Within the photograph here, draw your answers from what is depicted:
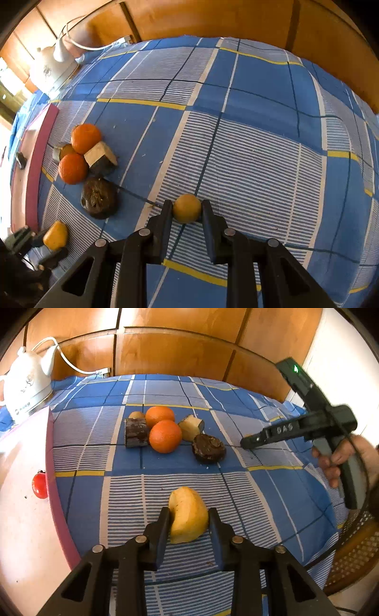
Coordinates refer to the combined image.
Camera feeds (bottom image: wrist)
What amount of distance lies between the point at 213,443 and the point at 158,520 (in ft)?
0.392

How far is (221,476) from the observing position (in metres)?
0.173

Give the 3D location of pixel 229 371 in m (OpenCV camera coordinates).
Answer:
(0.151, -0.379, 0.426)

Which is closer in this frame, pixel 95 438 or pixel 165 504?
pixel 165 504

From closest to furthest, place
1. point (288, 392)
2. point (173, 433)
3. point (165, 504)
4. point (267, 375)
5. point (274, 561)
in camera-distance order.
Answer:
point (274, 561) → point (165, 504) → point (173, 433) → point (267, 375) → point (288, 392)

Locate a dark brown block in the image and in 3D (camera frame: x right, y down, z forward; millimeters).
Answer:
(136, 433), at (-58, -45, 151)

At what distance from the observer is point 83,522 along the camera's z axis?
0.101m

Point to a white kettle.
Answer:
(26, 386)

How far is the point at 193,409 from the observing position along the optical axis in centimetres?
26.5

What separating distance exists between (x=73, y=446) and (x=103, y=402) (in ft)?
0.410

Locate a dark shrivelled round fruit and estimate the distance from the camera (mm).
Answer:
(209,449), 171 mm

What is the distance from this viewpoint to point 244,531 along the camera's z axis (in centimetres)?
13.2

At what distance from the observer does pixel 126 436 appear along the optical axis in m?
0.148

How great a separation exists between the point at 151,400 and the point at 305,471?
0.349 m

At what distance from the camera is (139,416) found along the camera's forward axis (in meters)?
0.183

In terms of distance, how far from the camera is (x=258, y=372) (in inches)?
17.19

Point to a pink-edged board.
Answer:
[51,459]

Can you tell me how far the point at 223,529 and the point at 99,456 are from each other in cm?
15.5

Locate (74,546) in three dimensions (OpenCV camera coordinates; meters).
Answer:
(-0.096, 0.061, 0.082)

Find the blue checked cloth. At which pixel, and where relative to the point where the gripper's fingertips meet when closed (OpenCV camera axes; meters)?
(123, 497), offset (-0.061, -0.011, -0.003)

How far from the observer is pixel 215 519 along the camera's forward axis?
97 millimetres

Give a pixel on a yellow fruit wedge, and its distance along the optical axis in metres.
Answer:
(188,518), 0.097 metres

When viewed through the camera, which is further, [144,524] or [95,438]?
[95,438]
